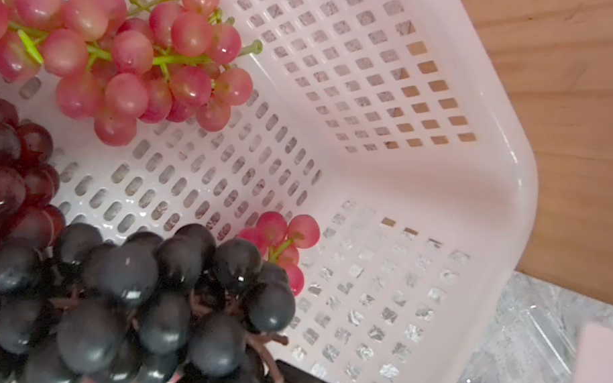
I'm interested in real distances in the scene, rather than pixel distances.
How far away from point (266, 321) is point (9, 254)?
92mm

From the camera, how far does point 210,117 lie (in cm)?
22.3

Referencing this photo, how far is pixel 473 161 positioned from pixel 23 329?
0.683 ft

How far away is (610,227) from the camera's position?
0.22 meters

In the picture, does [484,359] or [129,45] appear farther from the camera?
[484,359]

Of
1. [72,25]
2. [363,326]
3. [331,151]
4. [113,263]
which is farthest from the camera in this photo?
[331,151]

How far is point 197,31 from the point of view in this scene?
18.7 cm

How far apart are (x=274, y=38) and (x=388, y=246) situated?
0.12 meters

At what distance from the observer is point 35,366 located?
0.438ft

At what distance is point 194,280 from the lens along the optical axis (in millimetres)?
157

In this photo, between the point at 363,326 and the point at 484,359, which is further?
the point at 484,359

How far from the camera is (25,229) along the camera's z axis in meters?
0.15

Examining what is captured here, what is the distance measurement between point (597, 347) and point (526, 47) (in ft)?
0.64

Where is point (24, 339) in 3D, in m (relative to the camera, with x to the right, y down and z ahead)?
(-0.090, 0.044, 0.134)

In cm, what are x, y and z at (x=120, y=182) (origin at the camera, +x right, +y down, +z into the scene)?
(-9.6, -0.4, 21.8)

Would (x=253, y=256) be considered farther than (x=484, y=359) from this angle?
No

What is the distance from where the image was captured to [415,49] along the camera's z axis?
20.6 cm

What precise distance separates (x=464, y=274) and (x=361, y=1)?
0.427 ft

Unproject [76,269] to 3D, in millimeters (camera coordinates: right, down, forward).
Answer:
(-82, 26, 151)

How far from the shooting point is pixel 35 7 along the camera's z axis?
0.514 feet

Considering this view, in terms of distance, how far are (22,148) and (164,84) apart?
0.07 meters

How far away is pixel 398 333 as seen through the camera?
9.24 inches

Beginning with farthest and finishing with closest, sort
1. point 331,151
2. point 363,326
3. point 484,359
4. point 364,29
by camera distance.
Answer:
1. point 484,359
2. point 331,151
3. point 363,326
4. point 364,29
